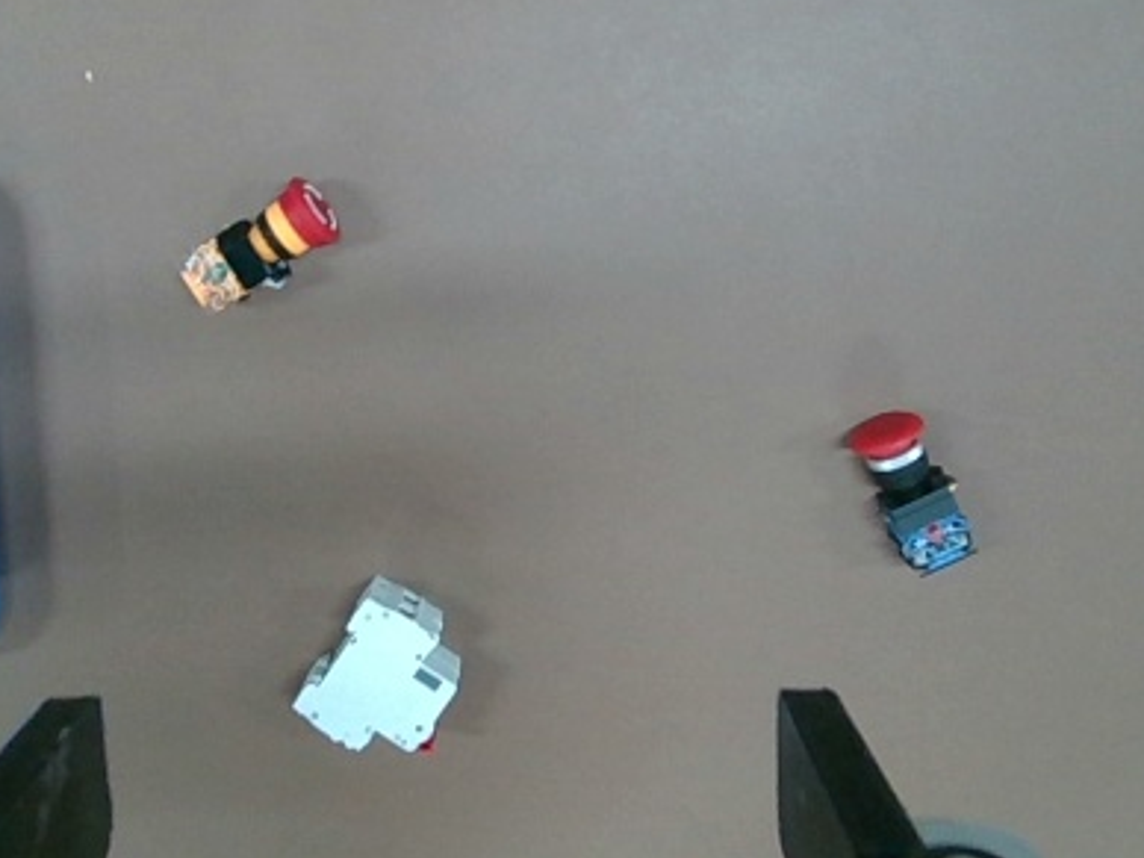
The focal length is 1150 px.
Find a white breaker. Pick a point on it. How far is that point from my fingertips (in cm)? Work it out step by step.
Where the fingertips would meet: pixel (441, 715), depth ≈ 16.4 cm
White breaker: pixel (378, 673), depth ≈ 58.3 cm
Forward = object depth − fingertip depth = 58.3 − 16.4 = 41.9 cm
Right of the fingertips ≈ -6.0 cm
Down from the fingertips ≈ 13.2 cm
Distance = √(forward² + right² + down²) = √(41.9² + (-6.0)² + 13.2²) = 44.3 cm
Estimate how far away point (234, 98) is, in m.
0.588
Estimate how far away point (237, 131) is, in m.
0.590
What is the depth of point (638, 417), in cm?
60.0
